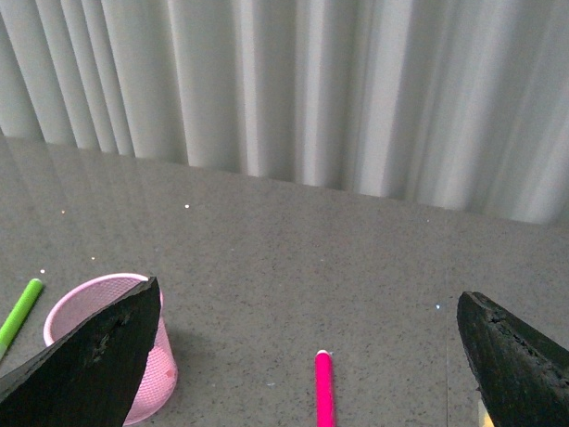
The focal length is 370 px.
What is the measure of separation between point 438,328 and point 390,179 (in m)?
0.317

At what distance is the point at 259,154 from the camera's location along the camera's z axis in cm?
69.0

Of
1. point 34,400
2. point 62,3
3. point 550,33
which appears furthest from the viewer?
point 62,3

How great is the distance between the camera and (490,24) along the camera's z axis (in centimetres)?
52.7

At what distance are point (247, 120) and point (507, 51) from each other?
42.2cm

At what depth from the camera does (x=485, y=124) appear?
22.89 inches

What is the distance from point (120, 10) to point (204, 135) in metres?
0.245

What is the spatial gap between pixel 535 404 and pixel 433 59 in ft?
1.957

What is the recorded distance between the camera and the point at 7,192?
0.657 m

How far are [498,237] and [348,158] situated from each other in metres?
0.277

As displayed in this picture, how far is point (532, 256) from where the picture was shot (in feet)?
1.702

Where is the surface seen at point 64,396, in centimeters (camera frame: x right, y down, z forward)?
(-3.8, 3.2, 6.2)

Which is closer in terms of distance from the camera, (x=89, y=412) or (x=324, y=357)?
(x=89, y=412)

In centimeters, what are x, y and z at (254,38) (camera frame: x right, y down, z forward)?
(-4.9, -28.2, 59.4)

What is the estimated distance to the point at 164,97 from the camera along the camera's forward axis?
70.4 cm

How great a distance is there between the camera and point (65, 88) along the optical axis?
707 mm

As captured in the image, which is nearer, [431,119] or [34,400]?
[34,400]

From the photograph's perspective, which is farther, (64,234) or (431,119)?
(431,119)

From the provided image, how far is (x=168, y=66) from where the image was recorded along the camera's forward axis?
0.678 meters

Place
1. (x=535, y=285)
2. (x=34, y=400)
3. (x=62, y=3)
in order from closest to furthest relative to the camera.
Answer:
(x=34, y=400) → (x=535, y=285) → (x=62, y=3)

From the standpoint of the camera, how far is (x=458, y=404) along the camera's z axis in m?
0.329

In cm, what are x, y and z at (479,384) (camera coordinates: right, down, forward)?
(4.8, 4.2, 9.0)

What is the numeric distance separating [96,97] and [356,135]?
512 millimetres
